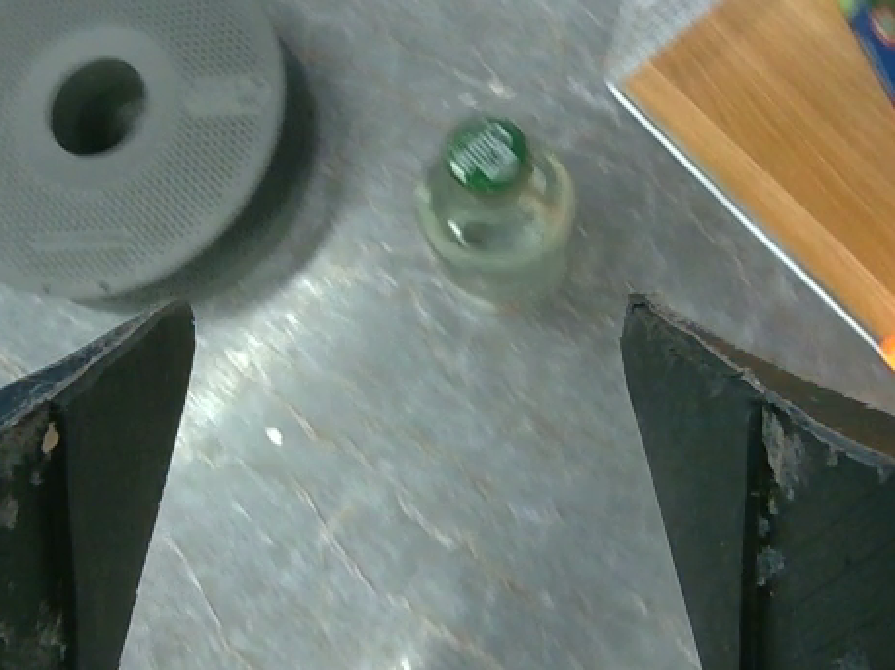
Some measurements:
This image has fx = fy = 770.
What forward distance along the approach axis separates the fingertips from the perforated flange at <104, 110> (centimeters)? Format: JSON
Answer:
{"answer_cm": 24.3}
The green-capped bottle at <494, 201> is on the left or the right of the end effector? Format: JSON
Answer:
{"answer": "right"}
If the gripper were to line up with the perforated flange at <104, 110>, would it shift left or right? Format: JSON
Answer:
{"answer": "left"}
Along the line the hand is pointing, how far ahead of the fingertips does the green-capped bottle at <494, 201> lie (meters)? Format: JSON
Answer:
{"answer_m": 0.085}
